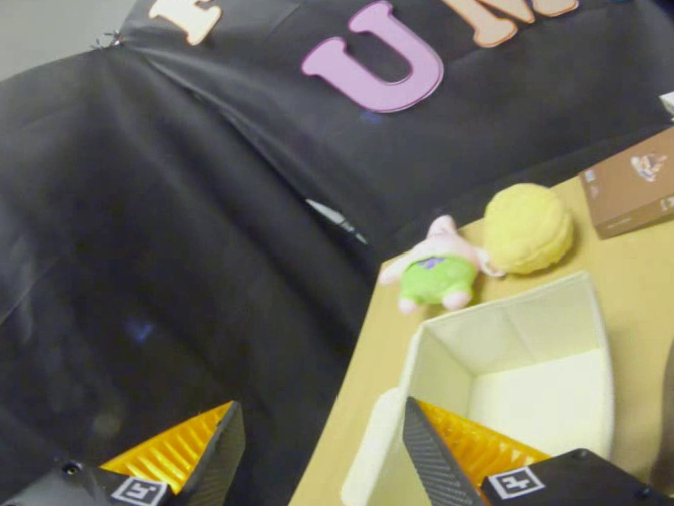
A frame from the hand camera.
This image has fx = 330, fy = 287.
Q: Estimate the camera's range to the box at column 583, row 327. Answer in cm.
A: Approximately 28.4 cm
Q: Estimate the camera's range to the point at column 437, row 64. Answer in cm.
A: Approximately 65.5 cm
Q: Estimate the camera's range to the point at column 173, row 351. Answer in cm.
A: Approximately 55.7 cm
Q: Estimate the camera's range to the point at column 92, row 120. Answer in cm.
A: Approximately 59.6 cm
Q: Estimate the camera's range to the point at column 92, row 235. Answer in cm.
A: Approximately 52.6 cm
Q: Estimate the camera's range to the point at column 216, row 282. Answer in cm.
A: Approximately 68.7 cm
